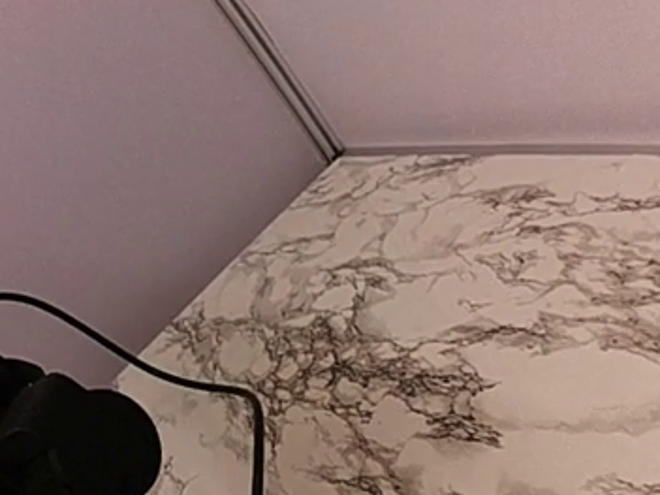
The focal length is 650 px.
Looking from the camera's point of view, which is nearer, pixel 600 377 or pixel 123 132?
pixel 600 377

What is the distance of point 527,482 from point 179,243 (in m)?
0.656

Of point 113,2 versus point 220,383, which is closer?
point 220,383

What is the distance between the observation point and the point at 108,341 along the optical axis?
83.8 cm

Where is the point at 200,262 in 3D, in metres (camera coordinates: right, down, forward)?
(-0.190, 0.022, 0.937)

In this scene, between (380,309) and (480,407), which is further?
(380,309)

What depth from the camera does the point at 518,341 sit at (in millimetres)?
481

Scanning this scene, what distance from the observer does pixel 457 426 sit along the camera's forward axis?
0.448m

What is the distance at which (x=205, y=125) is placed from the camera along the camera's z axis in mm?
932

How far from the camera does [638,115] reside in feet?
1.916

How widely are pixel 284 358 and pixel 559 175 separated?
330 millimetres

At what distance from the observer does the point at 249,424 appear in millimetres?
583

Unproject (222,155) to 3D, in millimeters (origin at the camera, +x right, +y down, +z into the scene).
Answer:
(-158, -138, 952)

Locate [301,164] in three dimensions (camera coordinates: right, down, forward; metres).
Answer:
(-0.044, -0.132, 1.032)

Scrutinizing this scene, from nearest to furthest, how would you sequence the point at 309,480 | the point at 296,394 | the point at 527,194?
the point at 309,480 < the point at 296,394 < the point at 527,194

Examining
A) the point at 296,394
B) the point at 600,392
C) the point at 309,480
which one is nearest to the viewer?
the point at 600,392

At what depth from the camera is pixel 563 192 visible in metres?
0.594

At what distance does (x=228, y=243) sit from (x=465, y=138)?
1.256ft

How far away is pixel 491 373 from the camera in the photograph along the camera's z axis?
0.471 m

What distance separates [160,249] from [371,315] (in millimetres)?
403

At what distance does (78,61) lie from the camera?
0.815m

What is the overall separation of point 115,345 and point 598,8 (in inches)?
28.70

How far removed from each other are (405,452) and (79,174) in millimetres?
596
